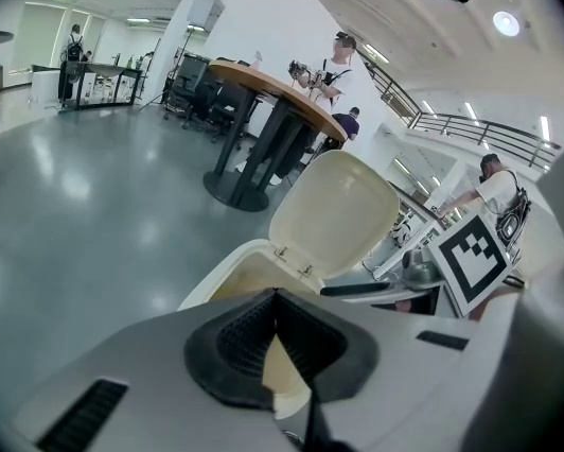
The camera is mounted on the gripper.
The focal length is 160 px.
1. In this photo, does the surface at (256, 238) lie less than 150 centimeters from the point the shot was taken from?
yes
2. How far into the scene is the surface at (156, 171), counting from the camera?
approximately 86.3 centimeters
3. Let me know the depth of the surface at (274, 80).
approximately 46.9 centimeters
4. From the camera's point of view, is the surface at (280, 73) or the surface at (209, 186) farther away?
the surface at (280, 73)
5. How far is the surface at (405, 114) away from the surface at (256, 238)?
approximately 600.0 centimeters
